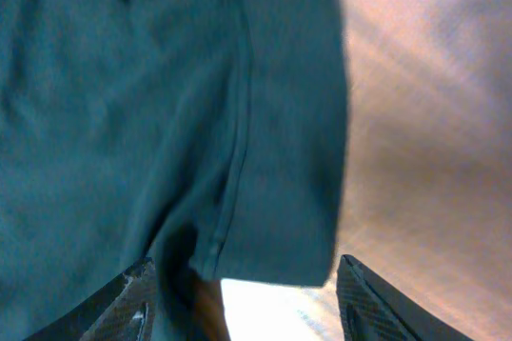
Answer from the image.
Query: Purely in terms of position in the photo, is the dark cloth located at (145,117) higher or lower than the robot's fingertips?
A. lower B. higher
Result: B.
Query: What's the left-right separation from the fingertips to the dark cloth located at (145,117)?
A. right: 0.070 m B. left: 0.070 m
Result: B.
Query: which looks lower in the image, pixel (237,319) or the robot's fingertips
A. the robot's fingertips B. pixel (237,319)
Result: B.
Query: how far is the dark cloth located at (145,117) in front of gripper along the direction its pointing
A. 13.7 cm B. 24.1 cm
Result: A.
